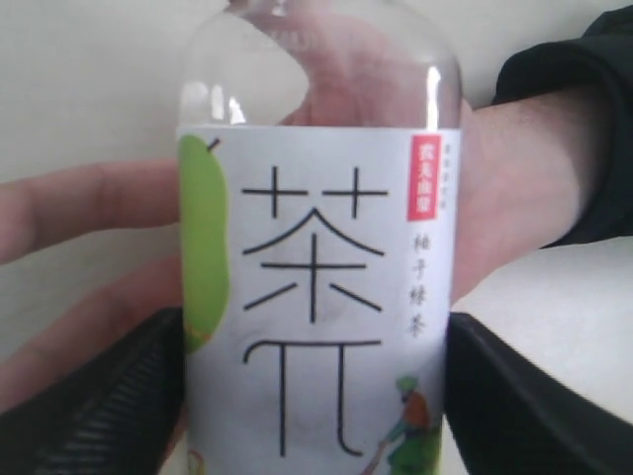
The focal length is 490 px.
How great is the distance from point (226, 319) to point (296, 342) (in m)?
0.014

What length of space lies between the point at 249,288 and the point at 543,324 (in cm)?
21.0

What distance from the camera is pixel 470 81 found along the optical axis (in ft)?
0.825

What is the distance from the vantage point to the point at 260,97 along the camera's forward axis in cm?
10.1

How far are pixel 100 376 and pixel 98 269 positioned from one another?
0.331 ft

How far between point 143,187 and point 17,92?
0.076 meters

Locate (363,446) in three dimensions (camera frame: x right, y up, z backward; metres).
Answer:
(0.009, -0.045, -0.095)

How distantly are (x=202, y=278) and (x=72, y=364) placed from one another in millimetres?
41

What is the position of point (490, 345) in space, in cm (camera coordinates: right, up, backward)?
(3.5, -2.6, -9.8)

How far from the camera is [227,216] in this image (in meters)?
0.090

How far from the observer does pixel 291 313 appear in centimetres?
9.1

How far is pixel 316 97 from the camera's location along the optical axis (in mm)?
115

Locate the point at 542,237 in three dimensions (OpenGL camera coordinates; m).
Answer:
(0.082, -0.008, -0.177)

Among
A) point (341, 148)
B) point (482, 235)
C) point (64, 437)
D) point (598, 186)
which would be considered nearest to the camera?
point (64, 437)

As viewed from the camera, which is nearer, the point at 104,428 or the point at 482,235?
the point at 104,428

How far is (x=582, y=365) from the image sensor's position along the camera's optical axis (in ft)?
0.848

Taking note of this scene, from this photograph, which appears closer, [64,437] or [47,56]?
[64,437]

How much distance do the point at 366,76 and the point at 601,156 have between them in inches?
4.85

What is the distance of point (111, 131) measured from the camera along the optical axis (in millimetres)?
181

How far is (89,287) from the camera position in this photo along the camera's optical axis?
0.568ft

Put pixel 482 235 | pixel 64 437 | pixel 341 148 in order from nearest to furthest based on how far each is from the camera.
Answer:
pixel 64 437
pixel 341 148
pixel 482 235

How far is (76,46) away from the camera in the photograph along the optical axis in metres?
0.180

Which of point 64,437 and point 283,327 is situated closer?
point 64,437
